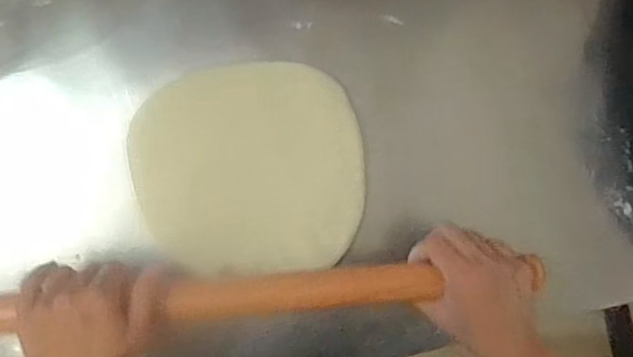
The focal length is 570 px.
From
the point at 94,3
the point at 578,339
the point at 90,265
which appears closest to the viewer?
the point at 90,265

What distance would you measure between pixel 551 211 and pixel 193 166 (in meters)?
1.04

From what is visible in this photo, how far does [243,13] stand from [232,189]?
0.17 m

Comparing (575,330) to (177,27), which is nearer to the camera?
(177,27)

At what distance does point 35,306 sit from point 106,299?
55 mm

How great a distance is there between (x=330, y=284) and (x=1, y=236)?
33.1 centimetres

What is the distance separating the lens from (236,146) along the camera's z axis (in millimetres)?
561

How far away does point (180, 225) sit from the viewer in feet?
1.83

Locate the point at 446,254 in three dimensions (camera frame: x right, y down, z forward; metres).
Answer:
(0.107, 0.063, 0.468)

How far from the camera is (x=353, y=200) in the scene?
0.55m

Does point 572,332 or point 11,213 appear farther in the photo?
point 572,332

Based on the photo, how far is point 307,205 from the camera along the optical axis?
1.822 ft

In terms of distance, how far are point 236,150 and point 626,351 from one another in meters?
1.18

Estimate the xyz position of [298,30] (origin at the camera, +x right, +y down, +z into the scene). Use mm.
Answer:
(-18, -148, 569)

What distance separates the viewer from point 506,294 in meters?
0.45

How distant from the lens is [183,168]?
1.832ft

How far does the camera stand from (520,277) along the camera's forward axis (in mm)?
459

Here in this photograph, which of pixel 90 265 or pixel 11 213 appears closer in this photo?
pixel 90 265

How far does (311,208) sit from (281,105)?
0.342 ft

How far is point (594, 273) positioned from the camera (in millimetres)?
1361

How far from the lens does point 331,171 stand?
0.55 metres

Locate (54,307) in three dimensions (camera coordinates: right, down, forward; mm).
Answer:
(-195, 96, 423)

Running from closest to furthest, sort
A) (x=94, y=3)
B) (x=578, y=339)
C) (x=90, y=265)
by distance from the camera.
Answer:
1. (x=90, y=265)
2. (x=94, y=3)
3. (x=578, y=339)
